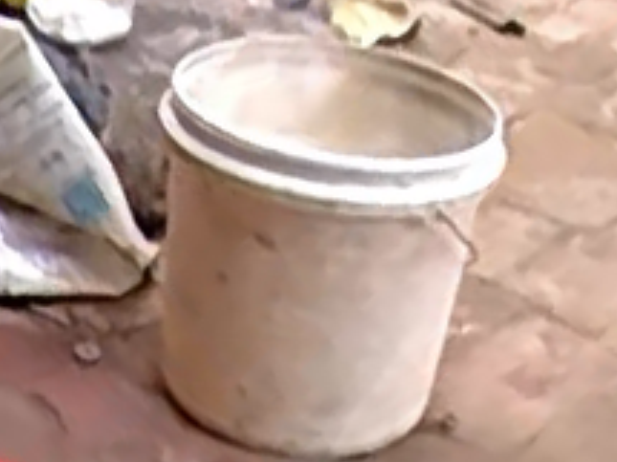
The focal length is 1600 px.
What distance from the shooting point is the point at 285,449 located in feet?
4.151

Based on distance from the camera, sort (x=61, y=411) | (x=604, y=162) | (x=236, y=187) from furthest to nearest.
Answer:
1. (x=604, y=162)
2. (x=61, y=411)
3. (x=236, y=187)

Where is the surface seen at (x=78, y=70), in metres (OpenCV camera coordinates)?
(-0.207, -0.145, 1.450)

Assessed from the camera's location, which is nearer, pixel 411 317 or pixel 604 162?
pixel 411 317

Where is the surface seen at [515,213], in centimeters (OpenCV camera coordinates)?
(22.5, -1.9, 174.4)

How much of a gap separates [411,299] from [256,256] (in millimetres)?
129

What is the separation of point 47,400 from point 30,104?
0.846 feet

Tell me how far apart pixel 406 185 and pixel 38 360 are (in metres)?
0.386

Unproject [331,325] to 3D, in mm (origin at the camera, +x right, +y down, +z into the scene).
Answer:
(18, 73, 1225)

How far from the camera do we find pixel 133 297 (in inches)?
56.06

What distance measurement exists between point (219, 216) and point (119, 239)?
0.237 meters

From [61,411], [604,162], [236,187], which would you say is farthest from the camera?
[604,162]

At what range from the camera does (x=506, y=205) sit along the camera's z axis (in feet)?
5.824

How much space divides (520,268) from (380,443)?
37.5cm

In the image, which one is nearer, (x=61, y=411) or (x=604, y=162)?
(x=61, y=411)

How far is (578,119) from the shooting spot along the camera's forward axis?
205.3cm

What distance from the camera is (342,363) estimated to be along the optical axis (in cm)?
124.0

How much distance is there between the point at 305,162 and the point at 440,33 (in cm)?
112.1

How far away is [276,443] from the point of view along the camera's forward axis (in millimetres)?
1264

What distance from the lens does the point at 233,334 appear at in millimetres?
1242

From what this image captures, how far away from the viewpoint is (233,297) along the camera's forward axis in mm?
1215

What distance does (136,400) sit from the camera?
1321mm

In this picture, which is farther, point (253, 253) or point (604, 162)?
point (604, 162)
